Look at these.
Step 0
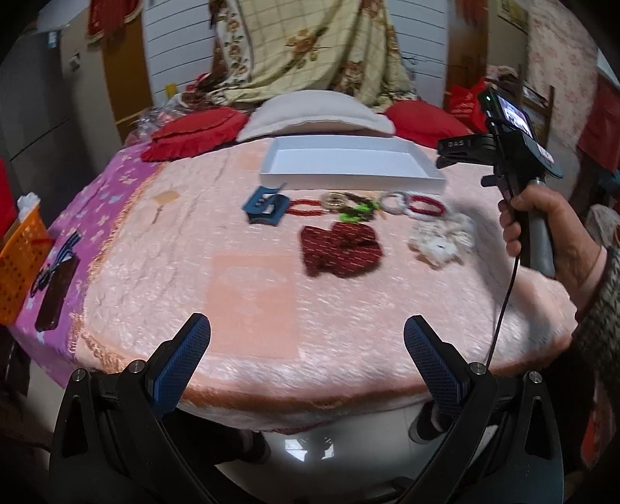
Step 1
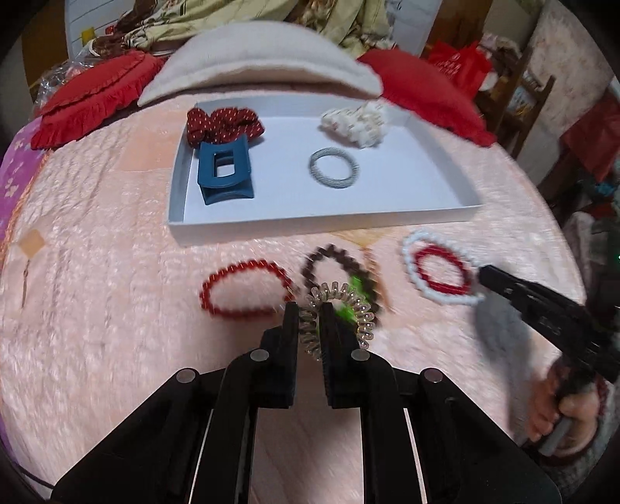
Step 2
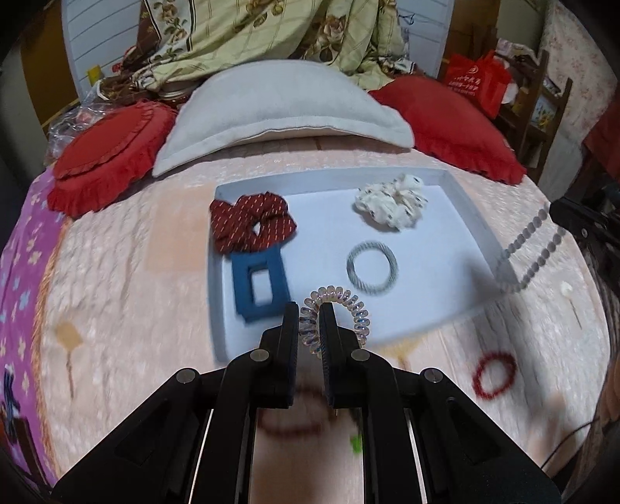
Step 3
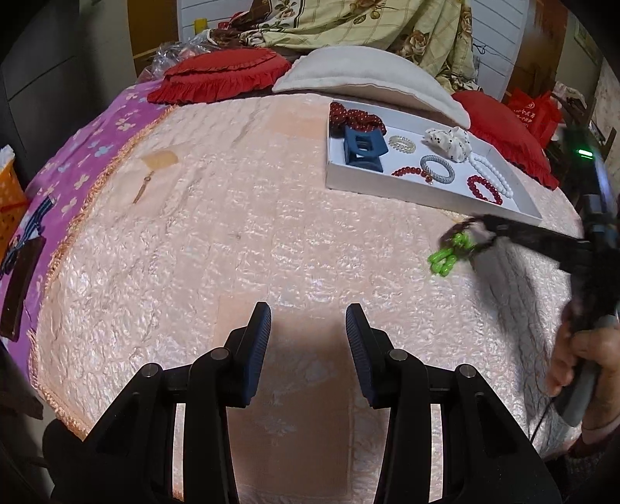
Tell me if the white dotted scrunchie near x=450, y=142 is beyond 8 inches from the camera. yes
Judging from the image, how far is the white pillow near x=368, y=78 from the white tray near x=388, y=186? 12.3 inches
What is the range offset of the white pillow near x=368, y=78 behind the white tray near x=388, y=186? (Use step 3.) 5.4 inches
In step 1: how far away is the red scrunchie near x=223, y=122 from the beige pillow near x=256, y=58 6.6 inches
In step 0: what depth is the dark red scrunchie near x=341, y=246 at 10.5 inches
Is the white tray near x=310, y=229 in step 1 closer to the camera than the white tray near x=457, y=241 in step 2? yes
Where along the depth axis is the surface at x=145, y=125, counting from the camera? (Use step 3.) 13.8 inches
